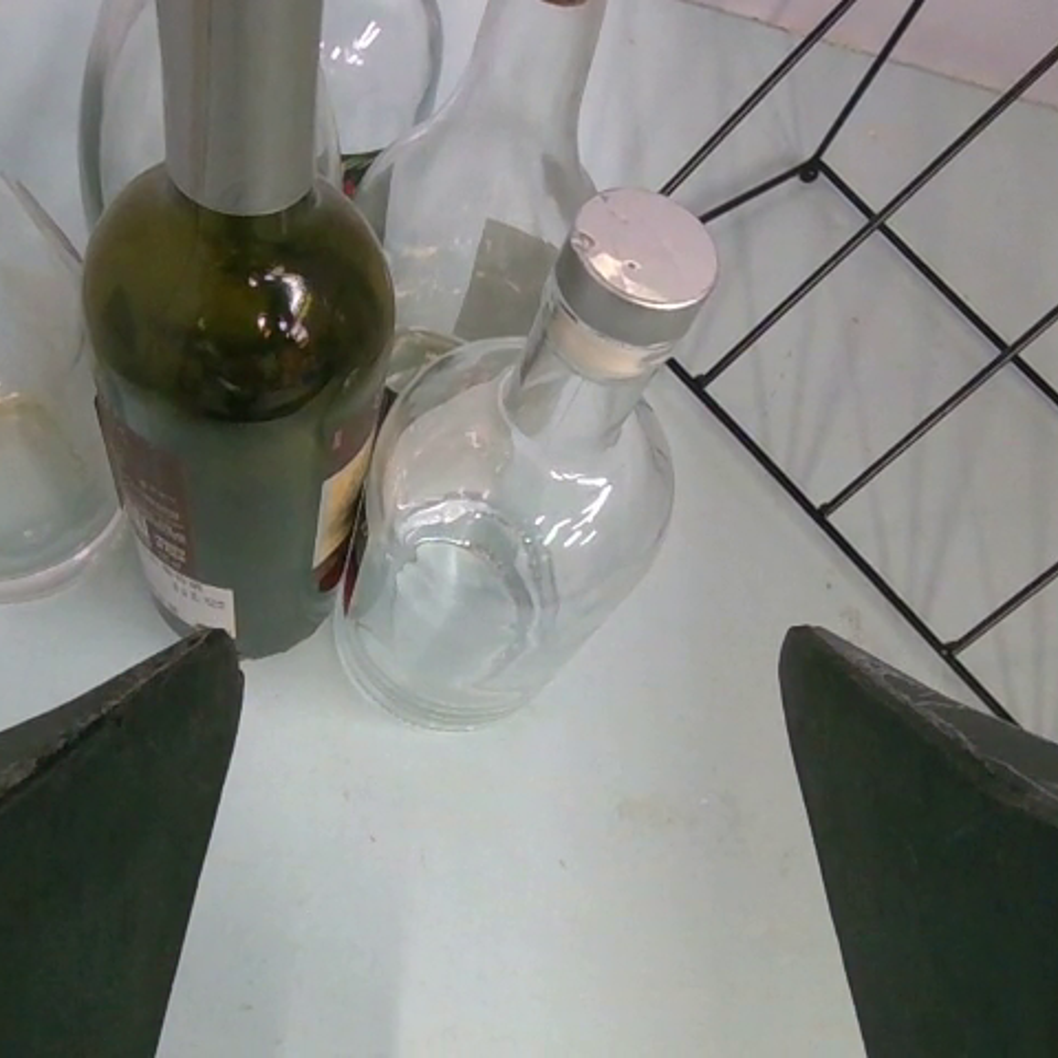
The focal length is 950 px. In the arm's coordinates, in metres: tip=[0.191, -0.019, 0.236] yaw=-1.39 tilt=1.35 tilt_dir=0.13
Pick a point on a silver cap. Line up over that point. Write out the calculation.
Silver cap: at (239, 45)
Spot straight below the gripper: (364, 852)
Gap right in the image ~ -0.050 m
Gap up in the image ~ 0.088 m
Image right, in the arm's axes = (cos(yaw), sin(yaw)) = (cos(-1.39), sin(-1.39)) = (0.180, -0.984)
Image up, in the arm's axes = (-sin(yaw), cos(yaw)) = (0.984, 0.180)
Move = gap right * image right + gap up * image up = -0.050 * (0.180, -0.984) + 0.088 * (0.984, 0.180) = (0.078, 0.065) m
New position = tip + move = (0.191, -0.019) + (0.078, 0.065) = (0.269, 0.046) m
Distance to move = sqrt(0.078**2 + 0.065**2) = 0.102 m
Already lined up (within 0.02 m)? 0.102 >= 0.02, so no
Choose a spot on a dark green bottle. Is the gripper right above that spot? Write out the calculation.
Dark green bottle: at (239, 285)
Spot straight below the gripper: (364, 852)
Gap right in the image ~ -0.051 m
Gap up in the image ~ 0.084 m
Image right, in the arm's axes = (cos(yaw), sin(yaw)) = (cos(-1.39), sin(-1.39)) = (0.180, -0.984)
Image up, in the arm's axes = (-sin(yaw), cos(yaw)) = (0.984, 0.180)
Move = gap right * image right + gap up * image up = -0.051 * (0.180, -0.984) + 0.084 * (0.984, 0.180) = (0.073, 0.065) m
New position = tip + move = (0.191, -0.019) + (0.073, 0.065) = (0.264, 0.046) m
Distance to move = sqrt(0.073**2 + 0.065**2) = 0.098 m
Lined up (within 0.02 m)? 0.098 >= 0.02, so no
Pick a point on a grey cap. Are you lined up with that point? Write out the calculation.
Grey cap: at (635, 270)
Spot straight below the gripper: (364, 852)
Gap right in the image ~ 0.028 m
Gap up in the image ~ 0.082 m
Image right, in the arm's axes = (cos(yaw), sin(yaw)) = (cos(-1.39), sin(-1.39)) = (0.180, -0.984)
Image up, in the arm's axes = (-sin(yaw), cos(yaw)) = (0.984, 0.180)
Move = gap right * image right + gap up * image up = 0.028 * (0.180, -0.984) + 0.082 * (0.984, 0.180) = (0.086, -0.013) m
New position = tip + move = (0.191, -0.019) + (0.086, -0.013) = (0.277, -0.032) m
Distance to move = sqrt(0.086**2 + (-0.013)**2) = 0.087 m
Lined up (within 0.02 m)? 0.087 >= 0.02, so no
